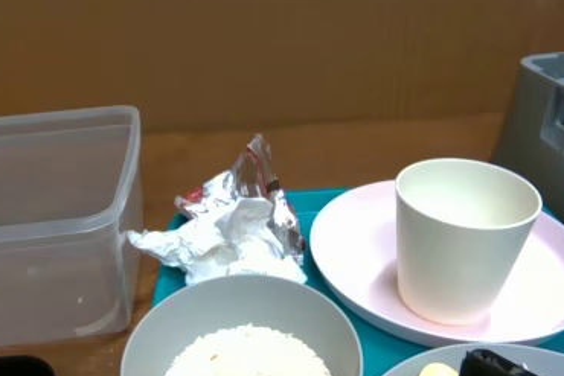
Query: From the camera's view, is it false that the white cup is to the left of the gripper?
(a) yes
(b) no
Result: a
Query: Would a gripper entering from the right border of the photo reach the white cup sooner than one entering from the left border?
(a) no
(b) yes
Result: b
